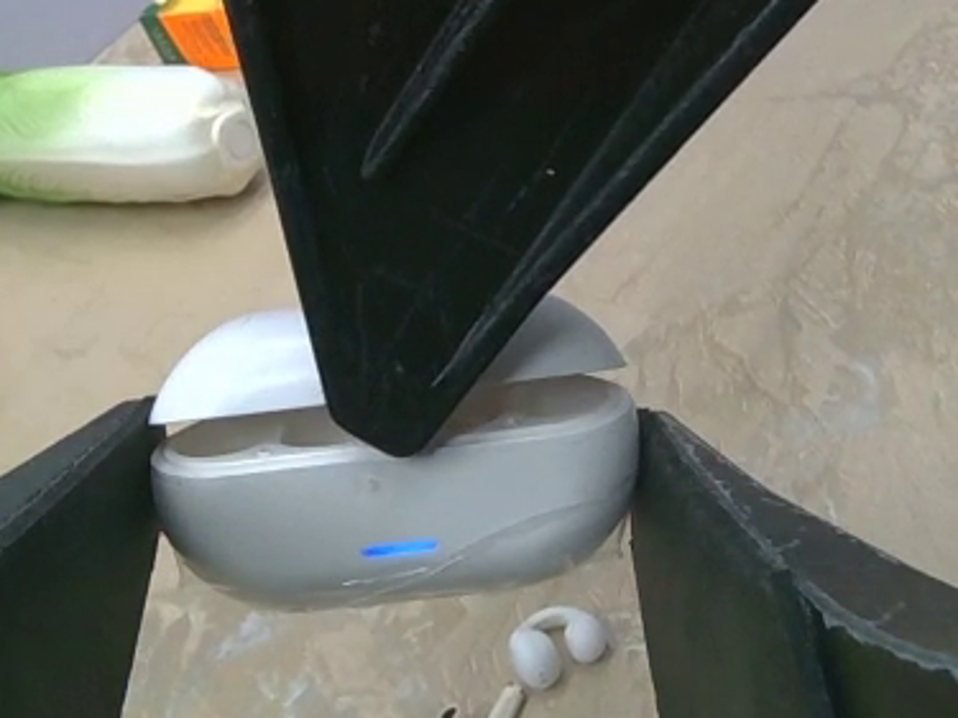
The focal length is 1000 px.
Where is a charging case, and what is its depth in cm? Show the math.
Pixel: (284, 512)
Edge pixels: (151, 466), (636, 443)
Size in pixels = sqrt((636 - 151)^2 + (466 - 443)^2) = 486 px
Actual size: about 6.4 cm
Depth = focal length * actual size / size in pixels = 1000 * 6.4 / 486 = 13.2 cm
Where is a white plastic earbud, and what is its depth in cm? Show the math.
Pixel: (540, 668)
Edge pixels: (514, 667), (596, 619)
Size in pixels = sqrt((596 - 514)^2 + (667 - 619)^2) = 95 px
Actual size: about 2.7 cm
Depth = focal length * actual size / size in pixels = 1000 * 2.7 / 95 = 28.4 cm
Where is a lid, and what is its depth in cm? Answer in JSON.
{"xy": [249, 366], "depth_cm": 13.1}
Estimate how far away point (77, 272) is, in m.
0.548
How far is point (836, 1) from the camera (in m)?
0.496
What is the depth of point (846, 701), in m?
0.072
